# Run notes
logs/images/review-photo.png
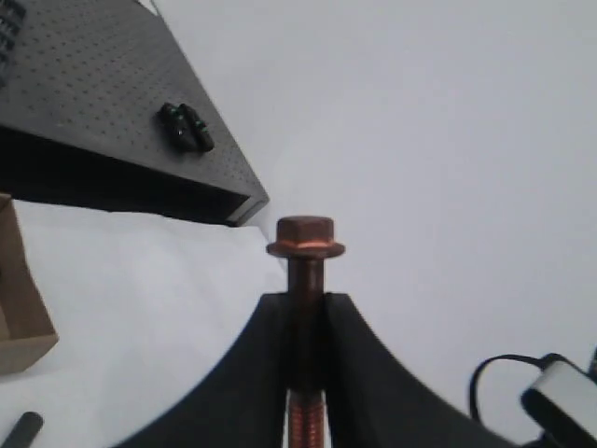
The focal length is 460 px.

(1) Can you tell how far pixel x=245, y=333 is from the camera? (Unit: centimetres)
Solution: About 9.4 centimeters.
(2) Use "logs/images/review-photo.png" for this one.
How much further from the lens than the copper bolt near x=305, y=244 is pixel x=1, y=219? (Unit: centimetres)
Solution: About 31.4 centimeters.
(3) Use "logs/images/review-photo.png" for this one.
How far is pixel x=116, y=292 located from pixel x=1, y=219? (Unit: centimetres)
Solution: About 14.8 centimeters.
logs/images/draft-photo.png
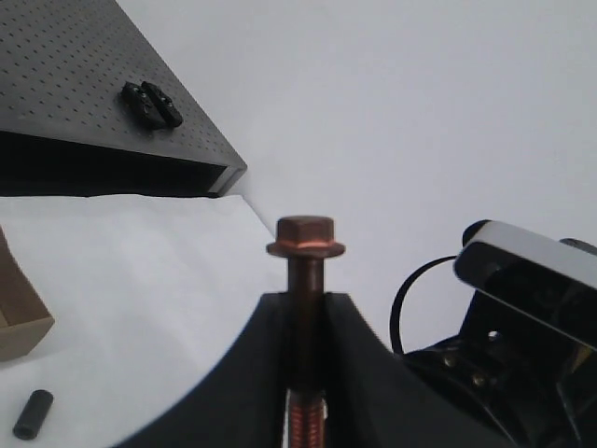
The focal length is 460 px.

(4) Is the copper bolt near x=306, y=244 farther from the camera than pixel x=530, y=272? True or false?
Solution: False.
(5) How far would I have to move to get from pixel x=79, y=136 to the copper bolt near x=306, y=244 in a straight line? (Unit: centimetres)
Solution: About 56.8 centimeters.
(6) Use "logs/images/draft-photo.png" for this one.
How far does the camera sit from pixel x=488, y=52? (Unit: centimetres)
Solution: About 73.4 centimeters.
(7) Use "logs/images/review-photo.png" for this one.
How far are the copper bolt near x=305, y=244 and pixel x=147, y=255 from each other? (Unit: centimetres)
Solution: About 54.0 centimeters.
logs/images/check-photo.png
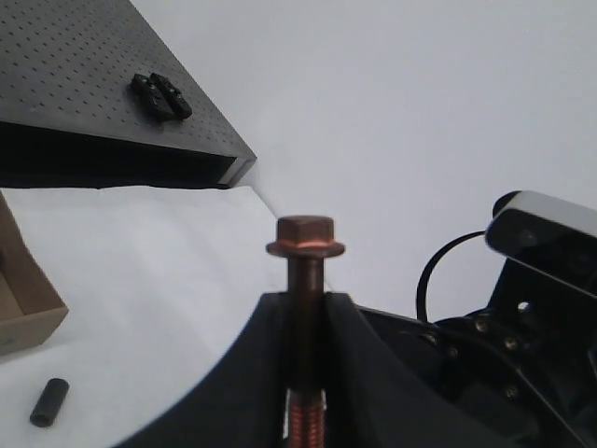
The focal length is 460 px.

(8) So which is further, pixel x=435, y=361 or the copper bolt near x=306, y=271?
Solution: Pixel x=435, y=361.
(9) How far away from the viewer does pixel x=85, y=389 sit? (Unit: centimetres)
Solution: About 40.4 centimeters.
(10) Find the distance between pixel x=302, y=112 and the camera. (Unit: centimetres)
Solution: About 89.0 centimeters.
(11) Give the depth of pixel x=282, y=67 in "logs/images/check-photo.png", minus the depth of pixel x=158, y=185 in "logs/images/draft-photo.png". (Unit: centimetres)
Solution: 13.8 centimeters.
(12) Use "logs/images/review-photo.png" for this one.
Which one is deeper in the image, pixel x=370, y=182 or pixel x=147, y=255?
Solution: Pixel x=370, y=182.
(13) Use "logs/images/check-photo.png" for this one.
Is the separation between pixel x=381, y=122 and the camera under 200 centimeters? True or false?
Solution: True.
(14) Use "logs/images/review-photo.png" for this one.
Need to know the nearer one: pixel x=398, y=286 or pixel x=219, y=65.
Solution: Pixel x=398, y=286.
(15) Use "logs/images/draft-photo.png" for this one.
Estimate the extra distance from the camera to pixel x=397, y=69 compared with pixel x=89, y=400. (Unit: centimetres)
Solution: About 39.0 centimeters.
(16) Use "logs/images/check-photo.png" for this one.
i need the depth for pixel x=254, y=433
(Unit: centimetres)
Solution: About 6.1 centimeters.
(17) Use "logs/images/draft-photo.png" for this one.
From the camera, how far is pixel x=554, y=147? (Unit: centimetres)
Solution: About 69.6 centimeters.
